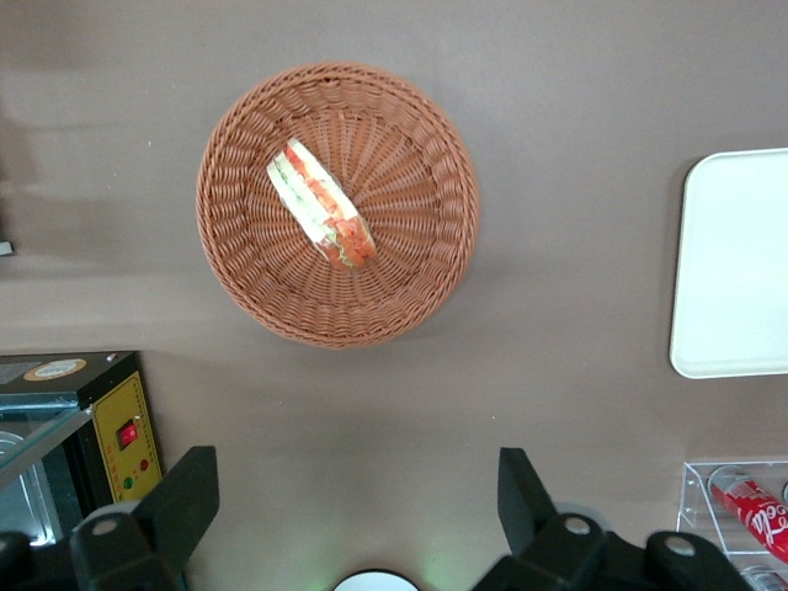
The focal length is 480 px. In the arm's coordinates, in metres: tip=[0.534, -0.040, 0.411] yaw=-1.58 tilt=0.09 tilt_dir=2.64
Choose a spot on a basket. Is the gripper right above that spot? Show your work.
Basket: pixel (411, 241)
Where the gripper would land: (399, 261)
Offset right in the picture ≈ 0.014 m
Offset up in the picture ≈ 0.023 m
Picture right, in the arm's axes = (cos(yaw), sin(yaw)) = (cos(-1.58), sin(-1.58)) = (-0.009, -1.000)
Picture up, in the arm's axes = (-sin(yaw), cos(yaw)) = (1.000, -0.009)
Move = offset right · picture right + offset up · picture up = 0.014 · (-0.009, -1.000) + 0.023 · (1.000, -0.009) = (0.023, -0.014) m
Goal = tip + move = (0.534, -0.040) + (0.023, -0.014) = (0.557, -0.054) m
Length of the move = √(0.023² + (-0.014)²) = 0.027 m
Lined up (within 0.02 m)? 0.027 ≥ 0.02, so no
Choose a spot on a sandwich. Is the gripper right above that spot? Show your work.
Sandwich: pixel (320, 205)
Where the gripper would land: (399, 261)
Offset right in the picture ≈ -0.071 m
Offset up in the picture ≈ 0.070 m
Picture right, in the arm's axes = (cos(yaw), sin(yaw)) = (cos(-1.58), sin(-1.58)) = (-0.009, -1.000)
Picture up, in the arm's axes = (-sin(yaw), cos(yaw)) = (1.000, -0.009)
Move = offset right · picture right + offset up · picture up = -0.071 · (-0.009, -1.000) + 0.070 · (1.000, -0.009) = (0.071, 0.070) m
Goal = tip + move = (0.534, -0.040) + (0.071, 0.070) = (0.605, 0.030) m
Length of the move = √(0.071² + 0.070²) = 0.100 m
Lined up (within 0.02 m)? 0.100 ≥ 0.02, so no
